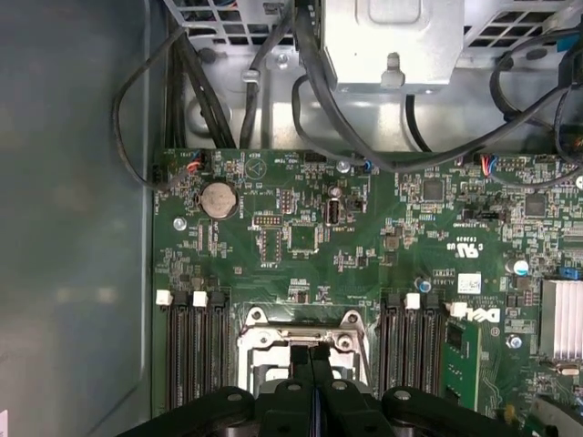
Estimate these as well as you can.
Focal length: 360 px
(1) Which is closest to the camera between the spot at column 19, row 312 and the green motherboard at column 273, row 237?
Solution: spot at column 19, row 312
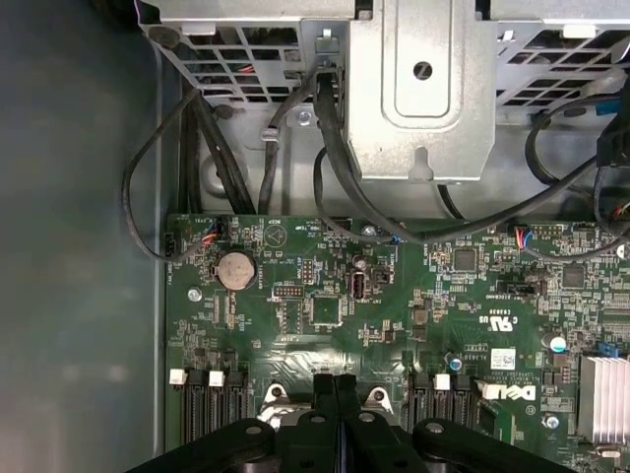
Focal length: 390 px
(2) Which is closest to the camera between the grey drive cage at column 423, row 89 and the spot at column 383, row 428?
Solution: spot at column 383, row 428
